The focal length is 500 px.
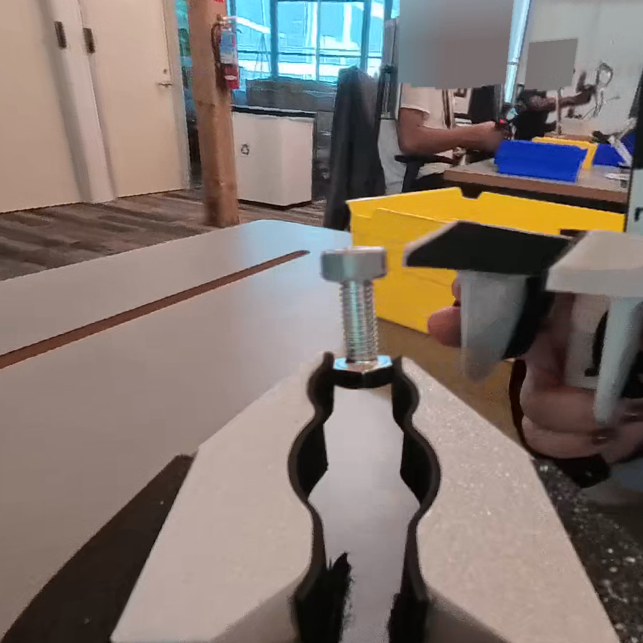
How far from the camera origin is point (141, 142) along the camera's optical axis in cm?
488.6

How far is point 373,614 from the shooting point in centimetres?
18.0

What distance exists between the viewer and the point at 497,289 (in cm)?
18.8

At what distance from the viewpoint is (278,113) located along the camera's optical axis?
15.231 ft

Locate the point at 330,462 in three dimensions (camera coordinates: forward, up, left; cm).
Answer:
(27.4, -8.3, -0.6)

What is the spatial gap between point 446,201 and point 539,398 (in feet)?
1.367

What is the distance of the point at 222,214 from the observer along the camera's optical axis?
3896mm

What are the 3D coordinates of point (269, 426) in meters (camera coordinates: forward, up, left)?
(0.102, -0.023, 0.010)

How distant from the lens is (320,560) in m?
0.070

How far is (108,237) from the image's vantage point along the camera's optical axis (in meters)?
3.526

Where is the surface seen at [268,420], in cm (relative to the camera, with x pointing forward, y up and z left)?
(10.4, -2.2, 1.1)

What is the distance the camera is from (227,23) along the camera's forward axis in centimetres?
355.1

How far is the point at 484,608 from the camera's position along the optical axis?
60 millimetres
